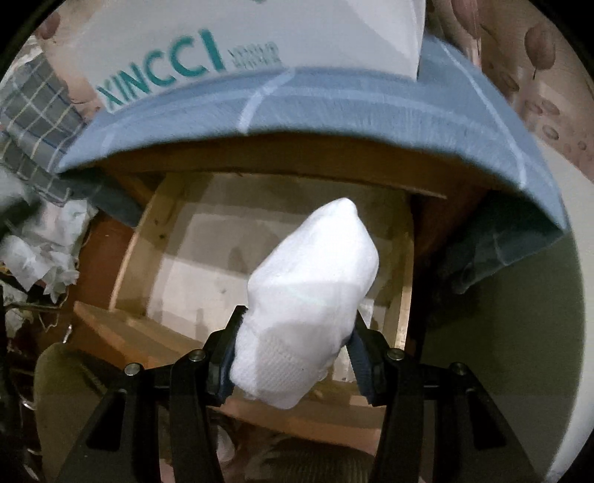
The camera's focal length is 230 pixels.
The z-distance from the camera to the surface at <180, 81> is 12.4 centimetres.
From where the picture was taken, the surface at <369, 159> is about 14.1 centimetres away.
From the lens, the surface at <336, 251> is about 9.3 centimetres away.
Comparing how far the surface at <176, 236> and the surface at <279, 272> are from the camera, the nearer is the surface at <279, 272>.
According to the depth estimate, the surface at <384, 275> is 27.7 centimetres from the camera.
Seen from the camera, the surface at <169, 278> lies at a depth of 31.7 centimetres.
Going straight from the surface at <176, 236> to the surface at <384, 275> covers 32.4 centimetres.
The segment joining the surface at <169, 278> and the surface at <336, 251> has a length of 31.4 centimetres.
